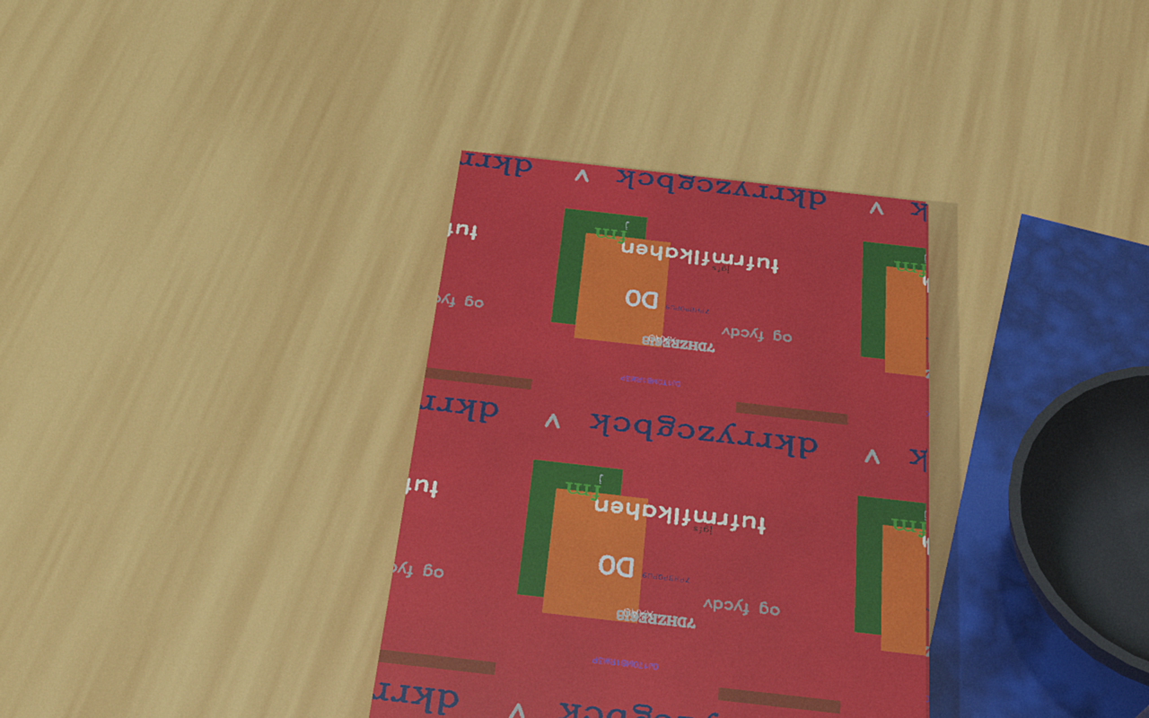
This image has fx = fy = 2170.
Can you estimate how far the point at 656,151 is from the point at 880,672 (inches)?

7.4

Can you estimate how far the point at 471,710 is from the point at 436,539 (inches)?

2.0

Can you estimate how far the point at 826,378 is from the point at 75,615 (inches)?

8.4

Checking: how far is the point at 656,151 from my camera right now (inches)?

26.2

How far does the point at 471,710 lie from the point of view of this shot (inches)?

21.3

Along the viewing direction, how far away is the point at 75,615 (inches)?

22.1

